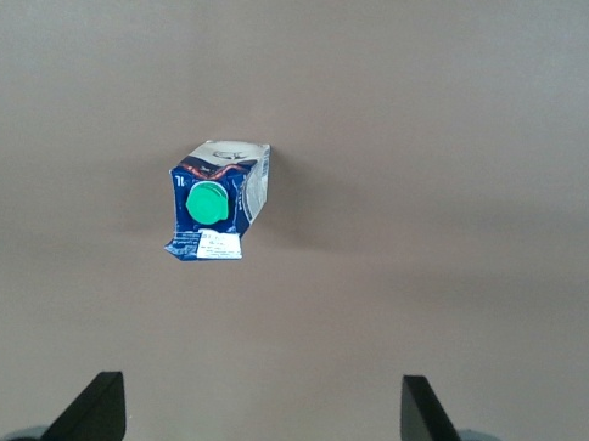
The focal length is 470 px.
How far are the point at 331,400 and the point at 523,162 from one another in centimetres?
39.8

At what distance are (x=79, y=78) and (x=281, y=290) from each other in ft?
1.142

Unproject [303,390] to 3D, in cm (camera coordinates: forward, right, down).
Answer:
(64.6, 1.3, 23.3)

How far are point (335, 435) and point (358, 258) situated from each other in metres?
0.270

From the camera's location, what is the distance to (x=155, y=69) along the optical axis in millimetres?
530

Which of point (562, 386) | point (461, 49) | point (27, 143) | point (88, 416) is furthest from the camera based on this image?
point (562, 386)

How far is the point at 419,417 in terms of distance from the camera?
0.125 m

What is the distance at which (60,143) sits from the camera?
557 mm

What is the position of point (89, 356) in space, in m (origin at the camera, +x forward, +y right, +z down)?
(0.639, -0.278, 0.185)

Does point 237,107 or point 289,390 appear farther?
point 289,390

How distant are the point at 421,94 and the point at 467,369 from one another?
370 millimetres

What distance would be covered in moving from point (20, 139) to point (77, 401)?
52.4 cm

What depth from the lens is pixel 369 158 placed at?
0.553 metres

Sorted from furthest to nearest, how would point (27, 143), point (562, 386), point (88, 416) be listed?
point (562, 386) → point (27, 143) → point (88, 416)

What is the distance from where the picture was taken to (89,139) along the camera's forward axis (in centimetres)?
55.5

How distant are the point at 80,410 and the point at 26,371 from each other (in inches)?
24.77

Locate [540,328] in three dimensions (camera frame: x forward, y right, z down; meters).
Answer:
(0.610, 0.322, 0.142)

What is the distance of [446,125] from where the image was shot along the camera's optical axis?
1.772 feet

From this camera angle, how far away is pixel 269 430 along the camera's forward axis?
0.667 m

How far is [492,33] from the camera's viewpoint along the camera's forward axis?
20.08 inches

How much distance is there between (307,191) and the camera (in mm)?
566

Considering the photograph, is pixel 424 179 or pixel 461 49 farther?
pixel 424 179

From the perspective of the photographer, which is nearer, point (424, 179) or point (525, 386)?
point (424, 179)
